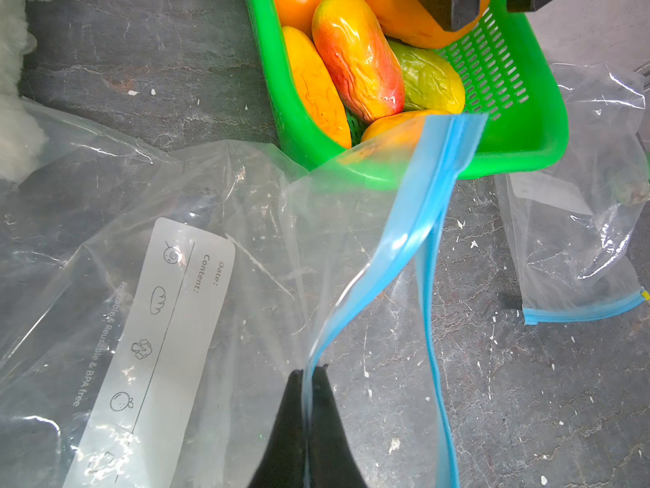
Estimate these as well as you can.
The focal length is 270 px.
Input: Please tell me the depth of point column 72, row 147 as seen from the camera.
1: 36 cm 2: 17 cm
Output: 2: 17 cm
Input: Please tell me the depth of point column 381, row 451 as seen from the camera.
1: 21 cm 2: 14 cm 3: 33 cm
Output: 1: 21 cm
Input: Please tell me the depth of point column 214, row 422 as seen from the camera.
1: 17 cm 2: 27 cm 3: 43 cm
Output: 1: 17 cm
